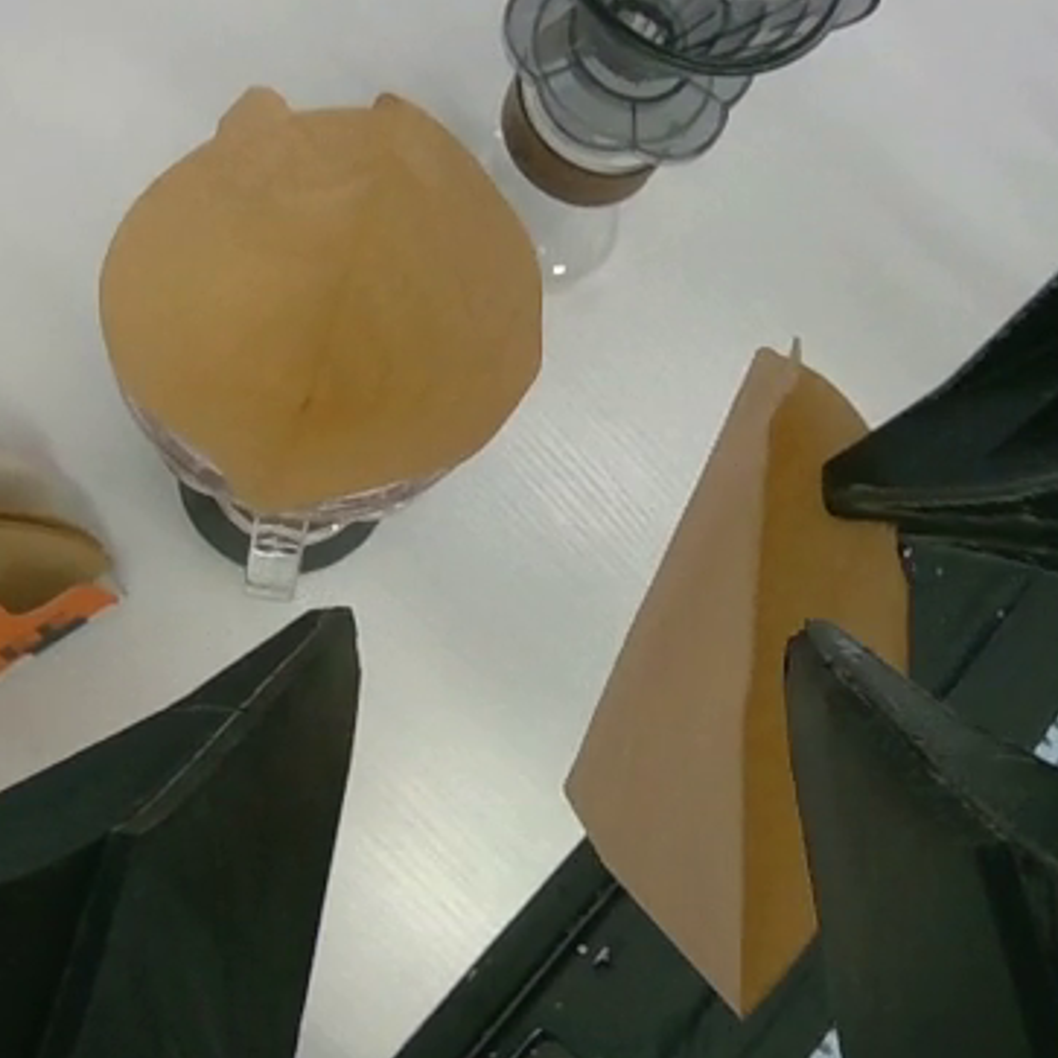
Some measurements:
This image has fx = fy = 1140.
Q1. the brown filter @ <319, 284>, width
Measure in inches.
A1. Probably around 4.0 in.

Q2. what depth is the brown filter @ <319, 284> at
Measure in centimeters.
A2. About 30.7 cm from the camera.

